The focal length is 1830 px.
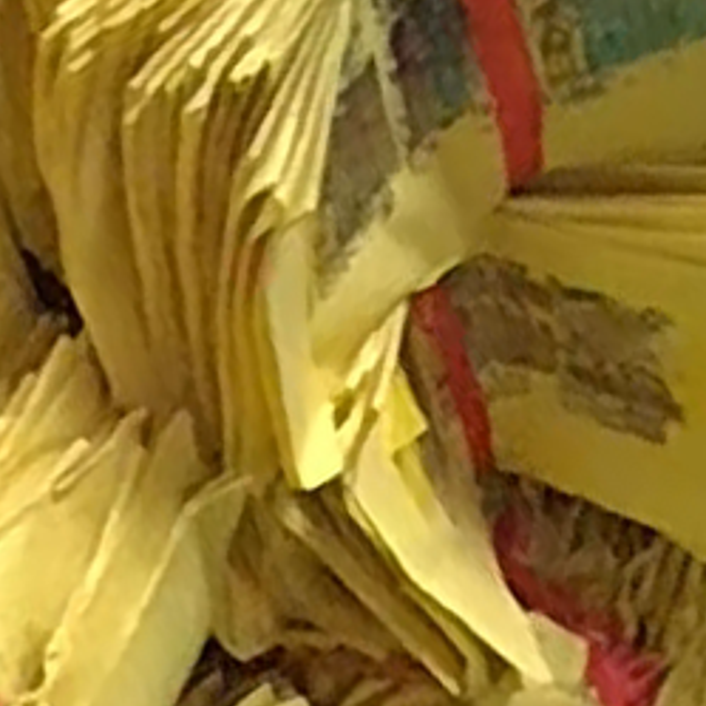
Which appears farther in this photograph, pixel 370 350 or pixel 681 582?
pixel 681 582

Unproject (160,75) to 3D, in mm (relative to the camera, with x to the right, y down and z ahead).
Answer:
(-41, -59, 388)

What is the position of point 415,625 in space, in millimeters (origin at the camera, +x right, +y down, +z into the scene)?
(18, 77, 523)

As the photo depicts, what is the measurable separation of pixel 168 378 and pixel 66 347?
2.7 centimetres

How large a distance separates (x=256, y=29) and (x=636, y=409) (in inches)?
9.75

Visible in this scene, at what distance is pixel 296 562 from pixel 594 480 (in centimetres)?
13.4

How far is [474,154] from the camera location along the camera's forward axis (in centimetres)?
51.9

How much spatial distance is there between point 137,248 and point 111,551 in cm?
7.0

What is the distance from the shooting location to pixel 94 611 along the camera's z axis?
1.364ft

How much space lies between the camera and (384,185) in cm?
48.7

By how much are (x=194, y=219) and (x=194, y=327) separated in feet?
0.106

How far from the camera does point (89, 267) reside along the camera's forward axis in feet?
1.390

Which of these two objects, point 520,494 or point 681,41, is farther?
point 520,494

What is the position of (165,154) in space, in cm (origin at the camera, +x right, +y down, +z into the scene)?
(-4.1, -4.4, 40.3)

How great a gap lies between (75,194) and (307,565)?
165mm

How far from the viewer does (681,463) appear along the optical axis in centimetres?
60.2

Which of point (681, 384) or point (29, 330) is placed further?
point (681, 384)

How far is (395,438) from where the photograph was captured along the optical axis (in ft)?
1.725

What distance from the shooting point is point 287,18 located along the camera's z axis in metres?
0.397

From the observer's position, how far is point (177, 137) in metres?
0.397

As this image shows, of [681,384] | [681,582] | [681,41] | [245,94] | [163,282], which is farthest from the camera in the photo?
[681,582]

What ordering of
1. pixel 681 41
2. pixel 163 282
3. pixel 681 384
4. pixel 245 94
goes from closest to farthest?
pixel 245 94 → pixel 163 282 → pixel 681 41 → pixel 681 384

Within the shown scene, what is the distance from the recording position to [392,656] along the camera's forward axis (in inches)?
22.19
